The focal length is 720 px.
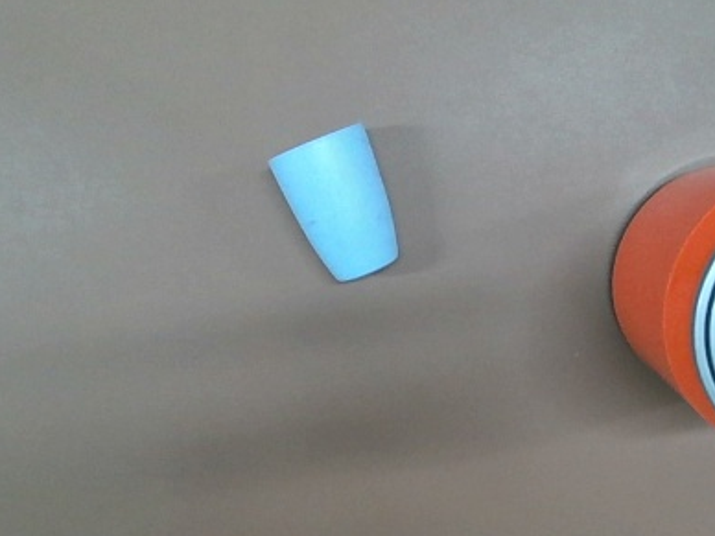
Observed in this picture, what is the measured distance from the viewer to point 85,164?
63.2cm

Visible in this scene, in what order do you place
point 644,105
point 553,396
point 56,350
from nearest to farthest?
point 644,105, point 553,396, point 56,350

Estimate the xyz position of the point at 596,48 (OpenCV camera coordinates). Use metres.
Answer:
(0.186, -0.171, 0.553)

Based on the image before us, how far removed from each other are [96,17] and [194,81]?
0.092 metres

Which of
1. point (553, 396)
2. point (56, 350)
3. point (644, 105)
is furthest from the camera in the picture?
point (56, 350)

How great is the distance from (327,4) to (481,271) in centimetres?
24.3

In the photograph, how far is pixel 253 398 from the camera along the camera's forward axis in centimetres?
63.3

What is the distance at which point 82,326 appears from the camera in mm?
650

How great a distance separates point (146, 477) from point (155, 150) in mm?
291

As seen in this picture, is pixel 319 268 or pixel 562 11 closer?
pixel 562 11

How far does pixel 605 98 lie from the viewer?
0.556m

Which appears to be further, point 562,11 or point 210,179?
point 210,179

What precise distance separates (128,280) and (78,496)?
211 mm

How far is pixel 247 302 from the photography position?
2.046ft

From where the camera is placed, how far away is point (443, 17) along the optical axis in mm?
570

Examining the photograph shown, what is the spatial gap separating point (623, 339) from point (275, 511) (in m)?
0.345

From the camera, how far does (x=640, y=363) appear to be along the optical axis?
0.574 m

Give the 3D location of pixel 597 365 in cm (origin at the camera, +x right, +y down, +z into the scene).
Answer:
(20.3, 8.2, 58.0)

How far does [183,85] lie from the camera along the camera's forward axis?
2.004 feet

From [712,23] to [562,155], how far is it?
15.0cm

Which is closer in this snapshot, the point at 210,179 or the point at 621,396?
the point at 621,396

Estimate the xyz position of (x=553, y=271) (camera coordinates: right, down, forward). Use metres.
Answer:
(0.162, 0.003, 0.577)

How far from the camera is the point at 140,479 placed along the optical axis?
660 millimetres
